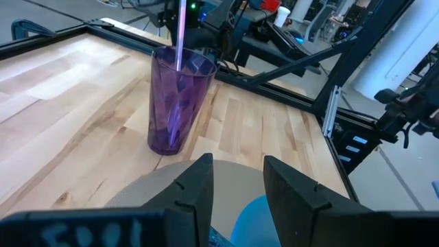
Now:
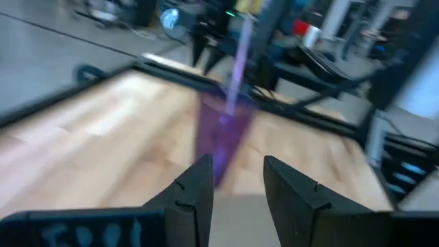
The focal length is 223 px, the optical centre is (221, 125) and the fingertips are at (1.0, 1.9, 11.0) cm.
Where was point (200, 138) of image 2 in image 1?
[155, 105]
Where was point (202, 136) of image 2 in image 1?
[156, 103]
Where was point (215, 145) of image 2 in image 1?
[170, 113]
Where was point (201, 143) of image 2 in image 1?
[155, 110]
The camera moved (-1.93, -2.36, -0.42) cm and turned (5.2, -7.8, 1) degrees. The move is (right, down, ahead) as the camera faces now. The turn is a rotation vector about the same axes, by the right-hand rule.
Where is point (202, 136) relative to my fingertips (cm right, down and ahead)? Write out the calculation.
Match in image 1: (156, 103)
Lens distortion: small
Without the rotation = (156, 103) rotated by (-5.2, 7.8, -1) degrees = (188, 125)
Shift in x = 188 - 202 = -14 px
Pixels from centre = 188 - 221 = -33 px
Depth = (focal length · move right - pixels from centre · move ahead) / shift = (223 · (-1.93) - (-33) · (-0.42)) / (-14) = (-430.39 - 13.86) / (-14) = -444.25 / (-14) = 31.7 cm
Right of the camera = (x - centre x) · depth / focal length = (202 - 221) · 31.7 / 223 = -2.7 cm
Down from the camera = (y - centre y) · depth / focal length = (136 - 125) · 31.7 / 223 = 1.6 cm
From the fingertips = (right, down, depth) - fingertips = (-2.7, 1.6, 31.7) - (1.0, 1.9, 11.0) = (-3.7, -0.3, 20.7) cm
Between the fingers? no
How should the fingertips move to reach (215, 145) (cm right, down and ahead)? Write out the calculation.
Match in image 1: (170, 113)
Lens distortion: small
Without the rotation = (170, 113) rotated by (-5.2, 7.8, -1) degrees = (201, 134)
Shift in x = 201 - 215 = -14 px
Pixels from centre = 201 - 221 = -20 px
Depth = (focal length · move right - pixels from centre · move ahead) / shift = (223 · (-1.93) - (-20) · (-0.42)) / (-14) = (-430.39 - 8.4) / (-14) = -438.79 / (-14) = 31.3 cm
Right of the camera = (x - centre x) · depth / focal length = (215 - 221) · 31.3 / 223 = -0.8 cm
Down from the camera = (y - centre y) · depth / focal length = (145 - 125) · 31.3 / 223 = 2.8 cm
From the fingertips = (right, down, depth) - fingertips = (-0.8, 2.8, 31.3) - (1.0, 1.9, 11.0) = (-1.8, 0.9, 20.3) cm
Between the fingers? no
